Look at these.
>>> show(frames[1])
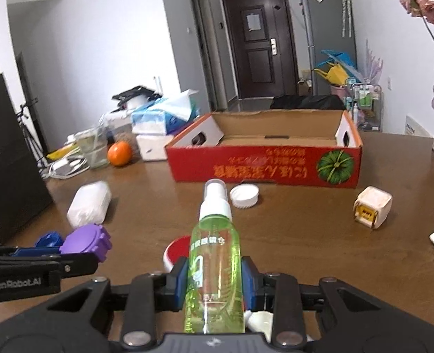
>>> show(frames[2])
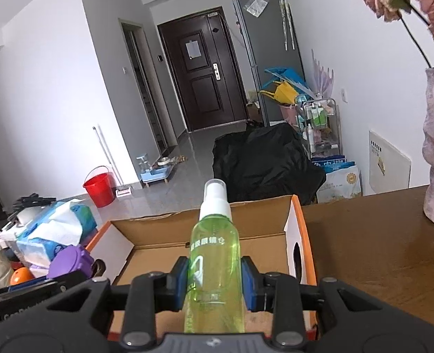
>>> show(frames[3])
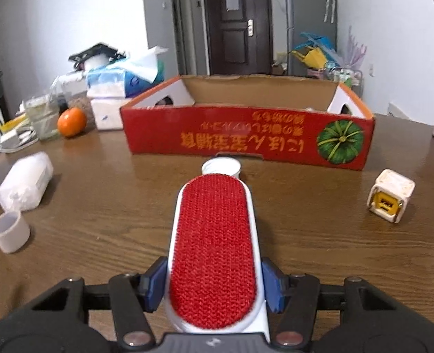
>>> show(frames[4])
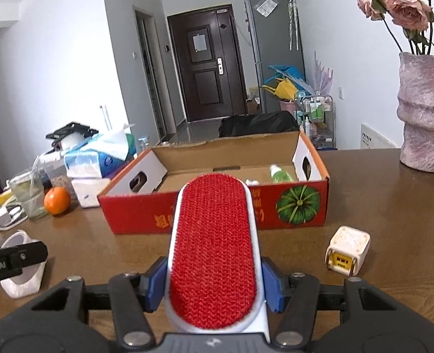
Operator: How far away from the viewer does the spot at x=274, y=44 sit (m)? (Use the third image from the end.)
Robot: 2.5
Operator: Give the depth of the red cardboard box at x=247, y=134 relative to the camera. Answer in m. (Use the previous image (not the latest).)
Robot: 0.3
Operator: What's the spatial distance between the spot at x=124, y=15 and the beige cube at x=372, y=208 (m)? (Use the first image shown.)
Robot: 3.2
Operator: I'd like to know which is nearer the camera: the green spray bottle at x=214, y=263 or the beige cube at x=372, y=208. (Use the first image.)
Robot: green spray bottle
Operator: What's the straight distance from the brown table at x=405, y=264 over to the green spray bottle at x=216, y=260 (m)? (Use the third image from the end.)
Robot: 0.3
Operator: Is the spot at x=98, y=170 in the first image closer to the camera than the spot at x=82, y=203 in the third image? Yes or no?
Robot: no
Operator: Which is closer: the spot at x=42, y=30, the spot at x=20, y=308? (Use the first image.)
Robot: spot at x=20, y=308
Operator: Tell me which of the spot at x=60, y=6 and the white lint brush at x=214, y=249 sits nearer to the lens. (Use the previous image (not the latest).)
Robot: white lint brush at x=214, y=249
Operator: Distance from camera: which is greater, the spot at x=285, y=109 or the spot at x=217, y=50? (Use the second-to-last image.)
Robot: spot at x=217, y=50
